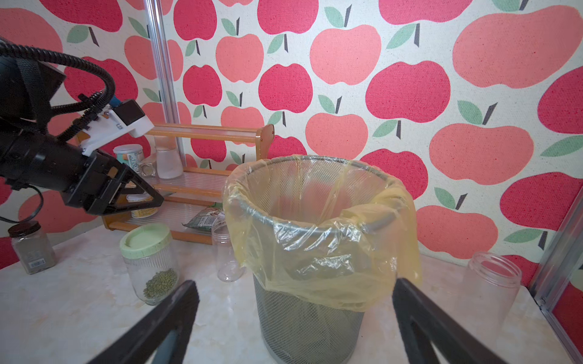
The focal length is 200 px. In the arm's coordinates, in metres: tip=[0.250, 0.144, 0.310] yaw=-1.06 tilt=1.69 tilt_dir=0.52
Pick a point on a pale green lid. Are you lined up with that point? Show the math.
Pale green lid: pixel (148, 238)
Where the gripper would land if lowered straight down: below the picture
Gap right in the picture ≈ -0.272 m
Gap up in the picture ≈ 0.249 m
Picture right, in the arm's axes = (cos(yaw), sin(yaw)) = (cos(-1.06), sin(-1.06)) = (0.489, -0.872)
Picture up, in the arm's axes = (-sin(yaw), cos(yaw)) = (0.872, 0.489)
Move = gap right * picture right + gap up * picture up = -0.272 * (0.489, -0.872) + 0.249 * (0.872, 0.489) = (0.084, 0.359) m
New position = tip + move = (0.250, 0.144) + (0.084, 0.359) = (0.334, 0.503) m
Length of the move = sqrt(0.084^2 + 0.359^2) = 0.369 m
Lined up (within 0.02 m)? 0.369 >= 0.02, so no
